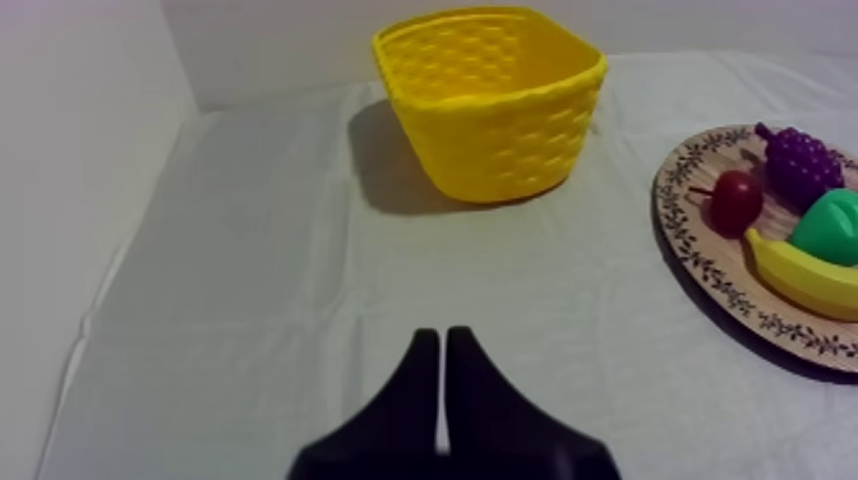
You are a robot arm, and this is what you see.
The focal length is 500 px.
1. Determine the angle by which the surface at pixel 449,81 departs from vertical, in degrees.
11 degrees
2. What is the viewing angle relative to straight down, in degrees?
47 degrees
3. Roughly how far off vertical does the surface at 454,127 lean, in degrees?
10 degrees
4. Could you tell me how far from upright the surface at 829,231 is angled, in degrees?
32 degrees
